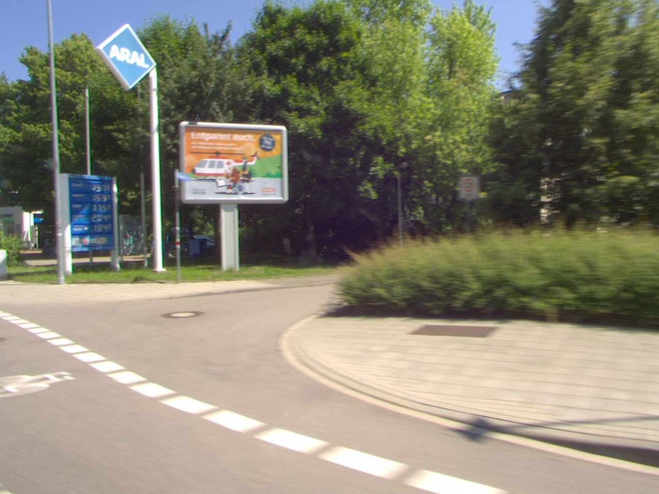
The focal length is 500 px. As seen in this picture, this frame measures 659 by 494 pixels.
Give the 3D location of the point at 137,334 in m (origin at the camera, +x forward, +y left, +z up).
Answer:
(8.20, 3.05, -1.34)

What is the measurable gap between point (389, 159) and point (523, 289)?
1827 cm

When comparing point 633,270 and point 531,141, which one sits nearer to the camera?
point 633,270

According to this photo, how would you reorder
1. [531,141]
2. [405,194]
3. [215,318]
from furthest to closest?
1. [405,194]
2. [531,141]
3. [215,318]

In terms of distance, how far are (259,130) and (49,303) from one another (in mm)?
9398

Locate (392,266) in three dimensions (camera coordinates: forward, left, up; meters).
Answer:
(9.50, -1.21, -0.36)

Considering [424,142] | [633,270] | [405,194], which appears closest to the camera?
[633,270]

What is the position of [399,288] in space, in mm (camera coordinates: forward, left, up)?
(8841, -1246, -714)

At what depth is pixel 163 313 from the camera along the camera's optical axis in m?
10.5

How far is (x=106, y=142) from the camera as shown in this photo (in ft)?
71.4

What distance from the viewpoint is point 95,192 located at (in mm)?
18593

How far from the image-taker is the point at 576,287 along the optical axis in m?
7.34

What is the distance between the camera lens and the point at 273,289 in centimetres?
1559

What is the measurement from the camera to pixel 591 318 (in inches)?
281

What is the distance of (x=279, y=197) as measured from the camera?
1932cm

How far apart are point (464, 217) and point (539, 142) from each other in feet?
57.0

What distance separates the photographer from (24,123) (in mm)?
36047

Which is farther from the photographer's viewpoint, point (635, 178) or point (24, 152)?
point (24, 152)

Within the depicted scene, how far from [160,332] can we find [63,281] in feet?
30.6

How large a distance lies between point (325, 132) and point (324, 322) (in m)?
12.9

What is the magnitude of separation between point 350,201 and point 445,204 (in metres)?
6.33

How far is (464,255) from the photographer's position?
351 inches

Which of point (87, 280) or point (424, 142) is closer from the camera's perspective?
point (87, 280)
